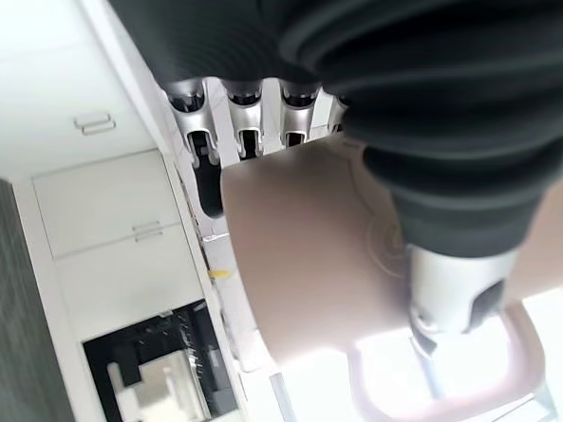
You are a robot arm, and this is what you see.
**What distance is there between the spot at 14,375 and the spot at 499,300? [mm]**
about 1580 millimeters

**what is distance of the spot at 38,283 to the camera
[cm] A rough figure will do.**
about 140 centimeters

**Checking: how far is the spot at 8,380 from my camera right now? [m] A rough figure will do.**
about 1.06 meters

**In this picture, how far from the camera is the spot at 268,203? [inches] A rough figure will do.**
about 4 inches

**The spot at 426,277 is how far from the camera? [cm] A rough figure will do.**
about 8 centimeters

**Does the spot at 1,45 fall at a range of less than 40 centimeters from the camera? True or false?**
false

